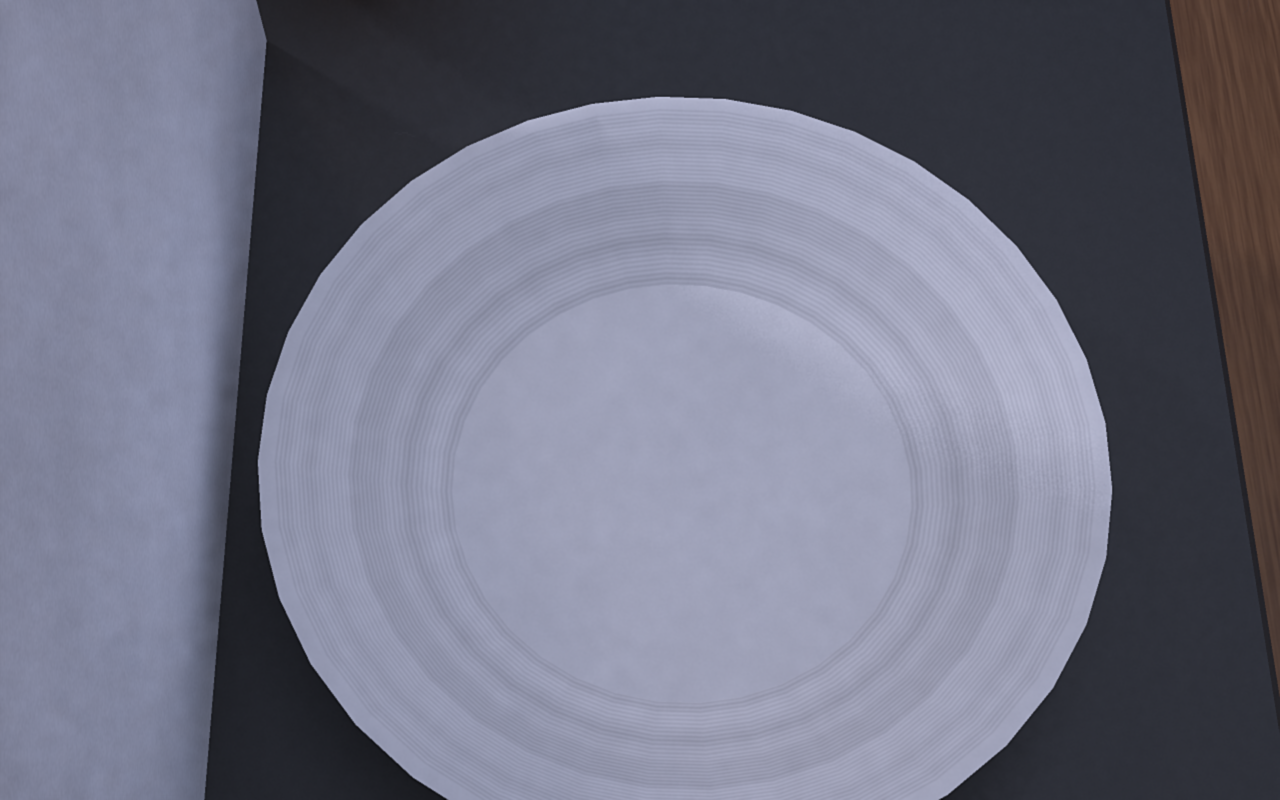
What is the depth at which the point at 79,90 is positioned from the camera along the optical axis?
0.259 m

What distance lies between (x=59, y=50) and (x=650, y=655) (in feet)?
0.528

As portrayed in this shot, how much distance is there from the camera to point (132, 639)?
28.4cm

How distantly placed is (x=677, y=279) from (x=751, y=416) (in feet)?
0.118

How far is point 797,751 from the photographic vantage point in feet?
1.082

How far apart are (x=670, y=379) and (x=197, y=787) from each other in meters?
0.124

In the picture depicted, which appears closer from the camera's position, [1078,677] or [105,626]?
[105,626]

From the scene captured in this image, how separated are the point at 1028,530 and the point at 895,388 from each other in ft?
0.143

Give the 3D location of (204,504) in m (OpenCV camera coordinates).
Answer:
(-0.083, 0.020, 0.340)

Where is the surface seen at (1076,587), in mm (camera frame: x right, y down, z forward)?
(82, 35, 335)

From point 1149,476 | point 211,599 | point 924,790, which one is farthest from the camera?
point 1149,476

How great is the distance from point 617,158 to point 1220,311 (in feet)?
2.646

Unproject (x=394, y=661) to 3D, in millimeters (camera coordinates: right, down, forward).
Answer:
(-46, 49, 331)

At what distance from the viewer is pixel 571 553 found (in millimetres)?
355

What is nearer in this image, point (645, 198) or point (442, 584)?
point (442, 584)

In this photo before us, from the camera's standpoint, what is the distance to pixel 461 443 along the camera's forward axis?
366 mm

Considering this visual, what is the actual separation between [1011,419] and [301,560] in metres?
0.143

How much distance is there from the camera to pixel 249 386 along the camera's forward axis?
1.231 ft

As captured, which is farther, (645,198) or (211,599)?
(645,198)

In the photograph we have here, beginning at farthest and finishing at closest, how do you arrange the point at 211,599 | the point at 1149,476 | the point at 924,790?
the point at 1149,476 → the point at 211,599 → the point at 924,790

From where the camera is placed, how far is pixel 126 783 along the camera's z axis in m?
0.279

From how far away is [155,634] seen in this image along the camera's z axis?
300 mm

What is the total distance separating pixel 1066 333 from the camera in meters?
0.359
